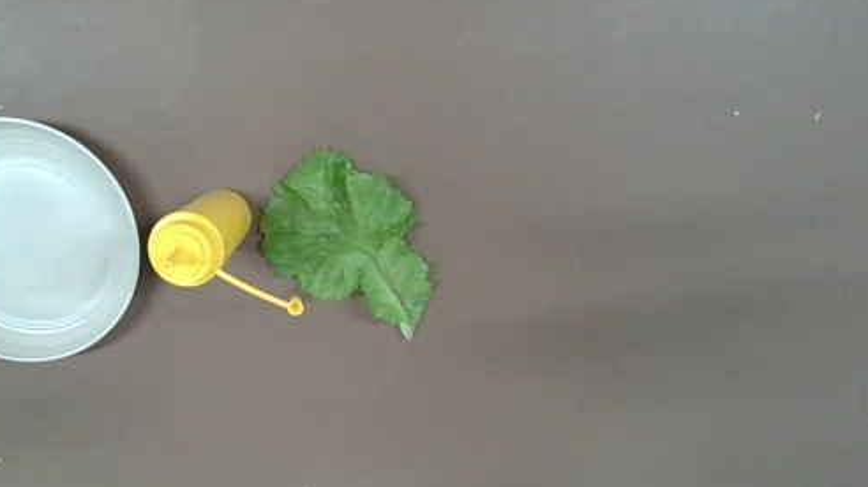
Question: Imagine someone sliding the green lettuce leaf over to the yellow squeeze bottle. Right or left, in the image?
Answer: left

Question: With fingers that open to 6 centimeters, is the green lettuce leaf too wide for the gripper to close around it? Return a boolean.
Answer: True

